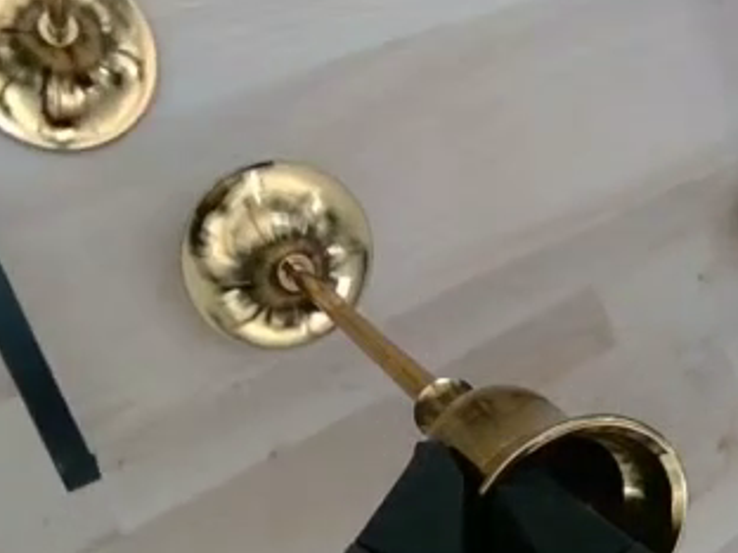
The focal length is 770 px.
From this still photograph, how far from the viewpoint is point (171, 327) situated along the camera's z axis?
0.942 ft

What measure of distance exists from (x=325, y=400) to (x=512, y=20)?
0.238 metres

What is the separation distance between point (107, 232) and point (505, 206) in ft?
0.552

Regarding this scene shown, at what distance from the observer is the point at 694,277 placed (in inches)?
22.70

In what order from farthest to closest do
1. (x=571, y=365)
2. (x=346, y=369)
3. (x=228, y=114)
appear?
(x=571, y=365), (x=346, y=369), (x=228, y=114)

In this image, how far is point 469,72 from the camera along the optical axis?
34.0 centimetres

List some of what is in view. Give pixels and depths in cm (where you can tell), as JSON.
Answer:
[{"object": "gold candle stick holder", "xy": [339, 317]}, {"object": "cup", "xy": [585, 473], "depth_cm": 10.6}]

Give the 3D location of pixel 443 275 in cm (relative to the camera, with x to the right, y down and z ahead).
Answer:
(3.2, 0.0, 33.2)

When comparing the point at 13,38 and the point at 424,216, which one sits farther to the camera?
the point at 424,216

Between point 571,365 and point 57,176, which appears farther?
point 571,365

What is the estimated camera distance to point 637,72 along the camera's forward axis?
37.4 cm

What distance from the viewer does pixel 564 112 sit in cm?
35.8

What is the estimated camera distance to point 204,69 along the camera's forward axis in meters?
0.297

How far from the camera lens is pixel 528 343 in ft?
1.700

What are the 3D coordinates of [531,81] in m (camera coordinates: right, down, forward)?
(0.073, -0.087, 0.352)

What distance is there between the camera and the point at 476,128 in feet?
1.116

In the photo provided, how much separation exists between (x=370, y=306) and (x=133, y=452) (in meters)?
0.185

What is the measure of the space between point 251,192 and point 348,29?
0.336ft
